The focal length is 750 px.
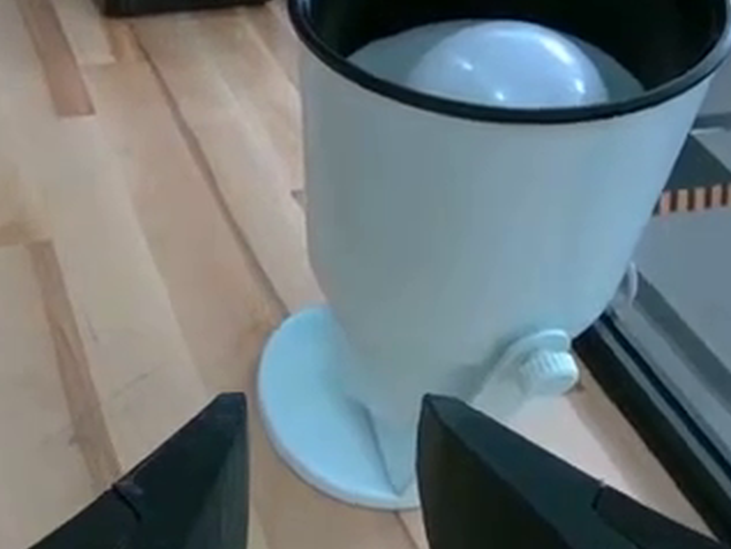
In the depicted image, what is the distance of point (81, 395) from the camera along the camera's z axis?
0.295 m

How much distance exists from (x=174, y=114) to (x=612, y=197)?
0.318 metres

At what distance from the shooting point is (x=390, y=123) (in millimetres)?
171

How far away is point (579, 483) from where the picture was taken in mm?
80

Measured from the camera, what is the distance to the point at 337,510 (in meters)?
0.291

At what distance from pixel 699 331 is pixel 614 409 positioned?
1.559 meters

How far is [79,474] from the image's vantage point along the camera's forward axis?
0.271 metres

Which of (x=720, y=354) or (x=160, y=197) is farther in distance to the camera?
(x=720, y=354)

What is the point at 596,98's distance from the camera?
19.6 cm

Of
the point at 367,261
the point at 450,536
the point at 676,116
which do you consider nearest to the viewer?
the point at 450,536

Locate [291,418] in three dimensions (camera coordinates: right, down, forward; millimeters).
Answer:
(-31, 58, 302)

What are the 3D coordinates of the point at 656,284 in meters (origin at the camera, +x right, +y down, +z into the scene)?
(0.679, 0.026, 1.862)

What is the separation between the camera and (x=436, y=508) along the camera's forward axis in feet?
0.320

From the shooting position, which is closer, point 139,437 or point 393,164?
point 393,164

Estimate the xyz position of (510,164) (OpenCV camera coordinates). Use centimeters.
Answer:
(3.1, -2.4, 16.9)

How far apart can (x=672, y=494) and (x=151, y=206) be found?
280mm

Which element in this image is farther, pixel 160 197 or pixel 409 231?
pixel 160 197

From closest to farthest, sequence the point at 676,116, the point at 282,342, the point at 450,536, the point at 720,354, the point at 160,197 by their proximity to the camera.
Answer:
the point at 450,536 → the point at 676,116 → the point at 282,342 → the point at 160,197 → the point at 720,354

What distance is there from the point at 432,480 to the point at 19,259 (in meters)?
0.291

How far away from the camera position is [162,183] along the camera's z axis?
0.395 meters

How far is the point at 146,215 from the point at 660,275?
67.51 inches

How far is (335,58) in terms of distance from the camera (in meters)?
0.175

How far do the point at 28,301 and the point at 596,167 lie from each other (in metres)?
0.250
